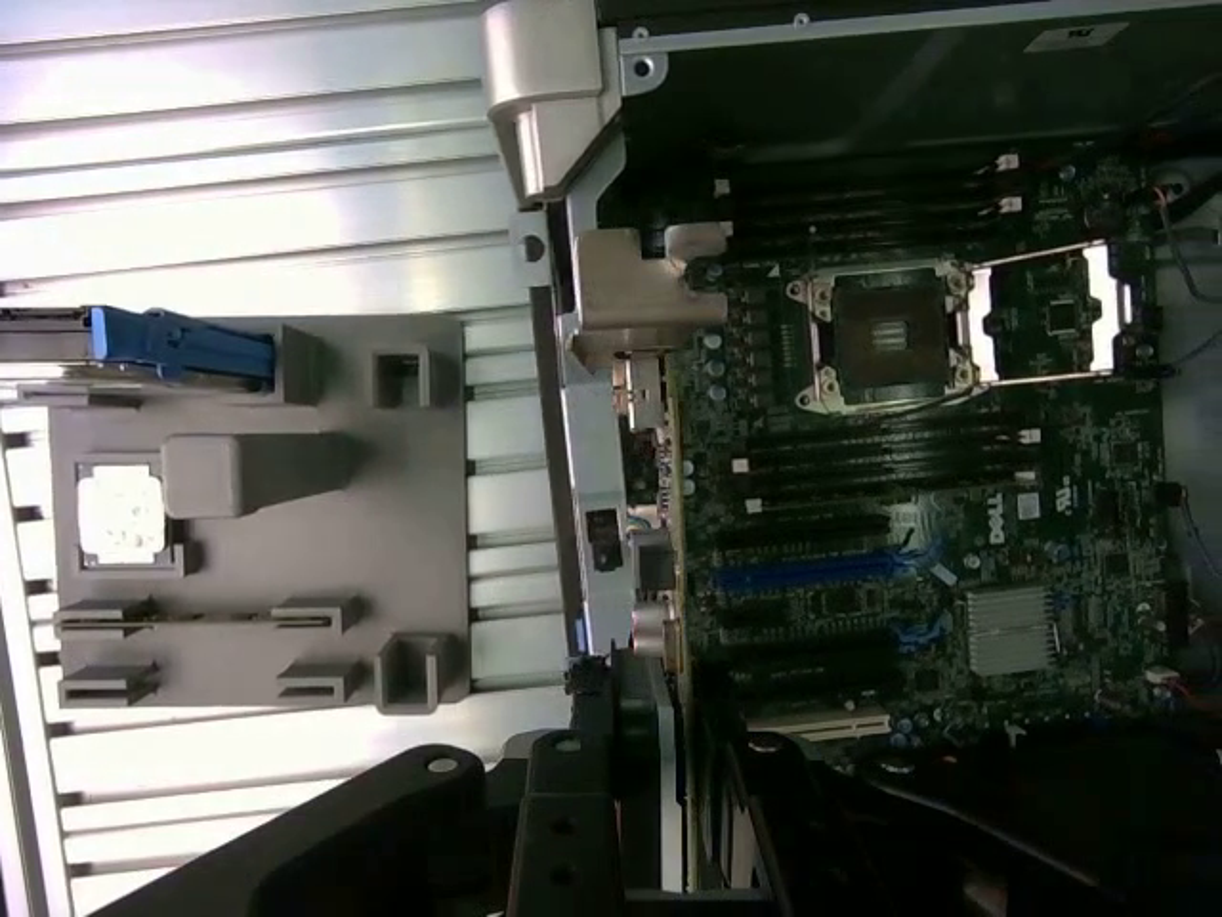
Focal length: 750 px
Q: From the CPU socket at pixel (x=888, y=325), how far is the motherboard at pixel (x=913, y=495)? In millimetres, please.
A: 88 mm
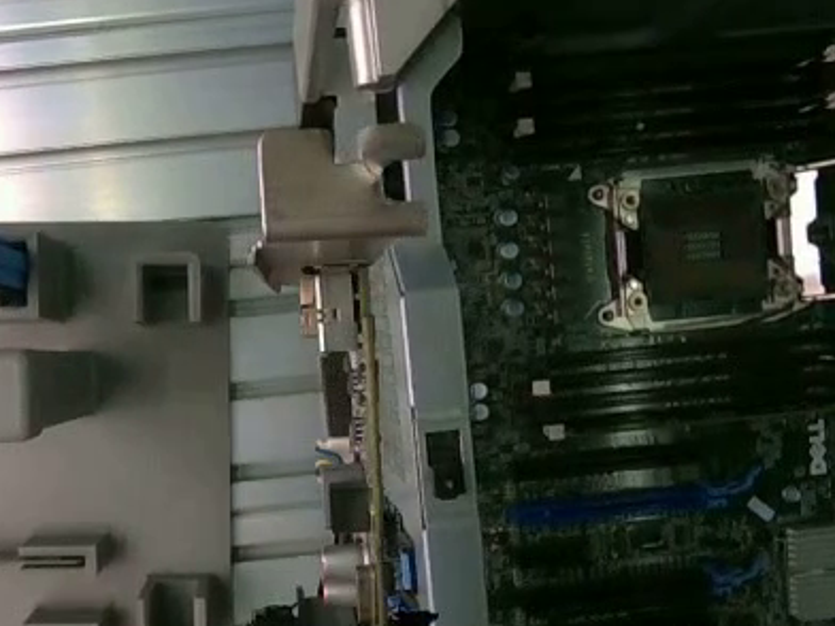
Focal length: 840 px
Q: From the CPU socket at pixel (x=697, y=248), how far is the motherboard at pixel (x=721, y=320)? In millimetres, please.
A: 35 mm
